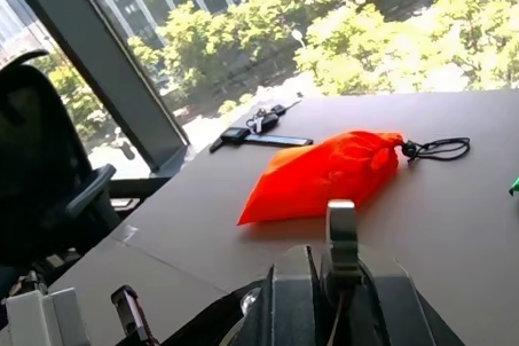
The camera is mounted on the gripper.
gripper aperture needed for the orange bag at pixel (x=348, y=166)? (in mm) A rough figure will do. Best guess: 70 mm.
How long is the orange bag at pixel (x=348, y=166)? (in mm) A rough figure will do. close to 178 mm
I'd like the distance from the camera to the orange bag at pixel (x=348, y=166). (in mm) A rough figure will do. Maybe 483 mm.
